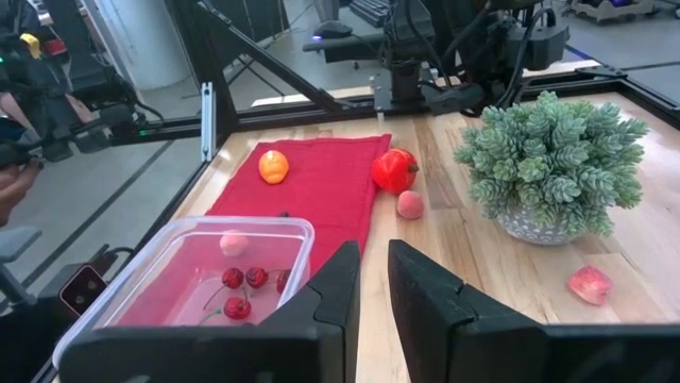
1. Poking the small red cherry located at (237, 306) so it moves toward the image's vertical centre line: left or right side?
Left.
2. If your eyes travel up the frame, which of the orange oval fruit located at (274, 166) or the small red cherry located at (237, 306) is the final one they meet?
The orange oval fruit.
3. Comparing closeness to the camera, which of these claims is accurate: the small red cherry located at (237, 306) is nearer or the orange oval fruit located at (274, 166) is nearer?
The small red cherry is nearer.
